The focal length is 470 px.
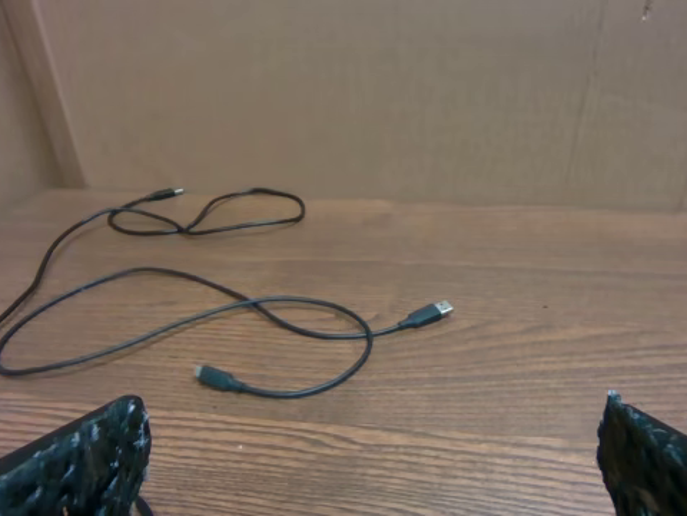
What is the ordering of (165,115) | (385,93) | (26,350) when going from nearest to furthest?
(26,350) → (385,93) → (165,115)

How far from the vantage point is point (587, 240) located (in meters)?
0.50

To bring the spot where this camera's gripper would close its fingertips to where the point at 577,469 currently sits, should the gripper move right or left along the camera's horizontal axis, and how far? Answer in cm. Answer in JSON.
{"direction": "right", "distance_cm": 13.1}

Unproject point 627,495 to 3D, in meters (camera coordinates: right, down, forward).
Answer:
(0.053, 0.044, 0.081)

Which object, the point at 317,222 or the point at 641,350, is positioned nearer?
the point at 641,350

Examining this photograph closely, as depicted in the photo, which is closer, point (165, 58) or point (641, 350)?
point (641, 350)

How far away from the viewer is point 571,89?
1.707ft

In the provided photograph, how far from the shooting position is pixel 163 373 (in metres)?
0.36

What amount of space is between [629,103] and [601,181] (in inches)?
3.76

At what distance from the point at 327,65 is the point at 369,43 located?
0.06 metres

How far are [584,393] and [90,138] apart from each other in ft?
2.24

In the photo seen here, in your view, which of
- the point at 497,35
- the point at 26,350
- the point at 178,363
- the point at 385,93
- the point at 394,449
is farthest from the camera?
the point at 385,93

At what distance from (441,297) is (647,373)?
0.17 metres

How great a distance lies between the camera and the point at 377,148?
0.60 m

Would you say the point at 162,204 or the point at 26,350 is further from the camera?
the point at 162,204

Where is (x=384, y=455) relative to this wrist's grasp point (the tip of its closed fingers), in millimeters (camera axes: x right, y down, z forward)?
(18, 86, 187)

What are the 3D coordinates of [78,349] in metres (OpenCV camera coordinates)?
(-0.213, 0.073, 0.390)

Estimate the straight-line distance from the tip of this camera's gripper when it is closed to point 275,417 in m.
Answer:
0.23

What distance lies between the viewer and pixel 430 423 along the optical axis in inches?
11.79

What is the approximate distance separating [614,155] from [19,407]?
637mm

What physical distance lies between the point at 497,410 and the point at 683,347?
0.17 metres

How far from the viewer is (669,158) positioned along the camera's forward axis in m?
0.53

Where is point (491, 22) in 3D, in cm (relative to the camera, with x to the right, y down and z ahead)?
(16.6, -26.3, 50.6)

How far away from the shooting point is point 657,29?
476 millimetres

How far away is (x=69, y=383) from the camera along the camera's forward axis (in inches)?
13.98

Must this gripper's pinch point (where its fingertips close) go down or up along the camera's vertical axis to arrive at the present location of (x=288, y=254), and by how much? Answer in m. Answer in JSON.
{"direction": "up", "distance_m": 0.038}

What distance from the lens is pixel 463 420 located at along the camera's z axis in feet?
0.98
